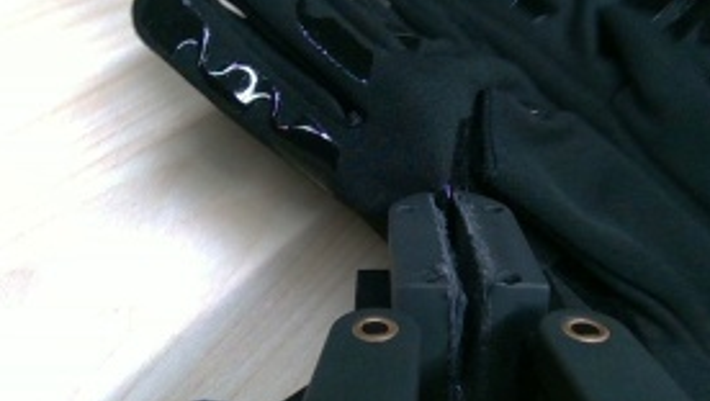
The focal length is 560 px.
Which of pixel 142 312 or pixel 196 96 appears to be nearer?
pixel 142 312

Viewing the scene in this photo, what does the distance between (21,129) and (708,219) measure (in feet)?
0.654

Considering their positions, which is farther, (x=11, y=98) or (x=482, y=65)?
(x=482, y=65)

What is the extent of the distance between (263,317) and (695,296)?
0.391ft

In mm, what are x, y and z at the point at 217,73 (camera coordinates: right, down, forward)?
(-27, -25, 113)

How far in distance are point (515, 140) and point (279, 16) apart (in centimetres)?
7.1

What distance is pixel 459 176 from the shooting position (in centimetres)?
12.3

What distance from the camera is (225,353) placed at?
0.126m

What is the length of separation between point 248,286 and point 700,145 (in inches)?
6.03

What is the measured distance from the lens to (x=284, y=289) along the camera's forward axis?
13.5cm

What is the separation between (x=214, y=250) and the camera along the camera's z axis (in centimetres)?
13.6

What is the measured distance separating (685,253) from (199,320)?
13.5cm

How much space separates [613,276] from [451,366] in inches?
3.16

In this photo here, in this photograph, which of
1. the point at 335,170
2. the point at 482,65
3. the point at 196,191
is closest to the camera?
the point at 335,170

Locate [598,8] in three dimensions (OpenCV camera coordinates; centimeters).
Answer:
(9.1, -7.1, 20.2)

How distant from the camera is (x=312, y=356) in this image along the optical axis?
5.09 inches

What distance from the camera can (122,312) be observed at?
0.412 ft

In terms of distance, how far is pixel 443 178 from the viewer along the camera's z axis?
0.384 ft

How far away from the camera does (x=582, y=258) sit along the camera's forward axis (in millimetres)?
141

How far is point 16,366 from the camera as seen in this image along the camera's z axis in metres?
0.117

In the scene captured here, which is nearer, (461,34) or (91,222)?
(91,222)

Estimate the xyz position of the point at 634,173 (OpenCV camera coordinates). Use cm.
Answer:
(8.5, -0.8, 16.4)

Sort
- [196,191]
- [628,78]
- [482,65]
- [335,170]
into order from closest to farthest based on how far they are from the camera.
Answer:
1. [335,170]
2. [196,191]
3. [482,65]
4. [628,78]
